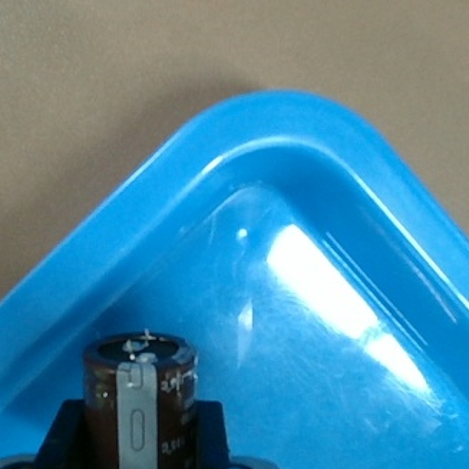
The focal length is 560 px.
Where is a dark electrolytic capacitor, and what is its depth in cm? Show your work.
Pixel: (139, 375)
Edges: (91, 436), (194, 436)
Apparent span = 194 - 91 = 103 px
True span ≈ 2.5 cm
Distance from the camera = focal length * true span / apparent span = 560 * 2.5 / 103 = 13.6 cm
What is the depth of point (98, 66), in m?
0.160
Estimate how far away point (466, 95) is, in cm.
16.9
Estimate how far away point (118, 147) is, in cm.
16.3
